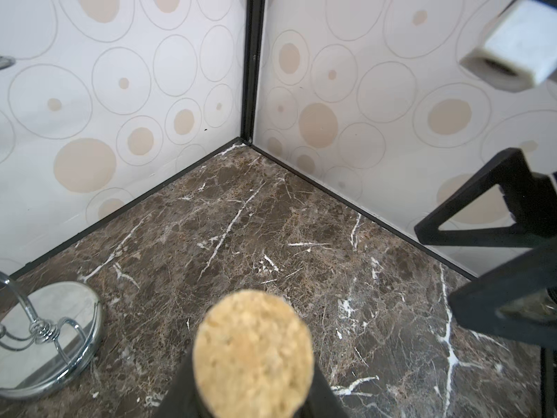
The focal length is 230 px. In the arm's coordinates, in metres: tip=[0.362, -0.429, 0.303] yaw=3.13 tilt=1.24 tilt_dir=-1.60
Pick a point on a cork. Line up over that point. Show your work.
Cork: pixel (252, 344)
Going straight down, the gripper lands at: (246, 340)
Gap right in the picture ≈ -0.001 m
Gap up in the picture ≈ -0.011 m
Picture right, in the arm's axes = (cos(yaw), sin(yaw)) = (cos(3.13), sin(3.13)) = (-1.000, 0.012)
Picture up, in the arm's axes = (-sin(yaw), cos(yaw)) = (-0.012, -1.000)
Move = gap right × picture right + gap up × picture up = -0.001 × (-1.000, 0.012) + (-0.011) × (-0.012, -1.000) = (0.001, 0.011) m
Goal = tip + move = (0.362, -0.429) + (0.001, 0.011) = (0.363, -0.418) m
Length of the move = √(0.001² + 0.011²) = 0.011 m
Lined up before the move (within 0.02 m)? 0.011 < 0.02, so yes
